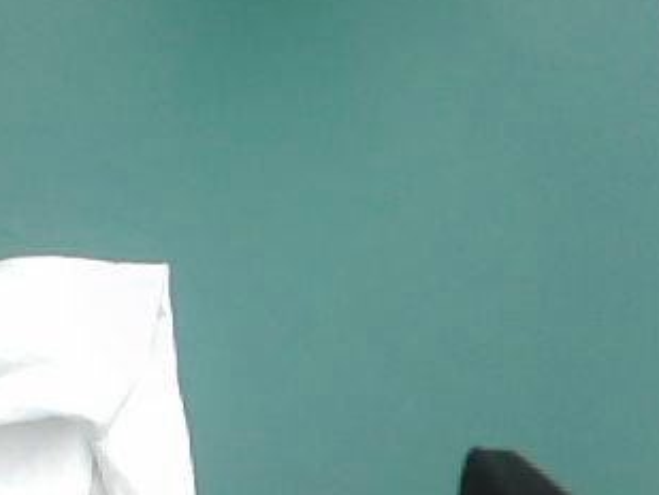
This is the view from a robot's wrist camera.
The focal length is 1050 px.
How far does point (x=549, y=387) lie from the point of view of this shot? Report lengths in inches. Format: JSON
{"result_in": 16.2}
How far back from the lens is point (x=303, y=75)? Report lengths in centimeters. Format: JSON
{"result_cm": 43.4}
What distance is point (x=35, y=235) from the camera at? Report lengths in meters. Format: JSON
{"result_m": 0.384}
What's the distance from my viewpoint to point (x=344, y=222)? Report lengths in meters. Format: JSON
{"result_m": 0.416}
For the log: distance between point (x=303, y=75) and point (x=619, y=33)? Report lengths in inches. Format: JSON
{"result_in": 5.6}
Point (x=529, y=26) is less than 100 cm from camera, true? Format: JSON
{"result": true}
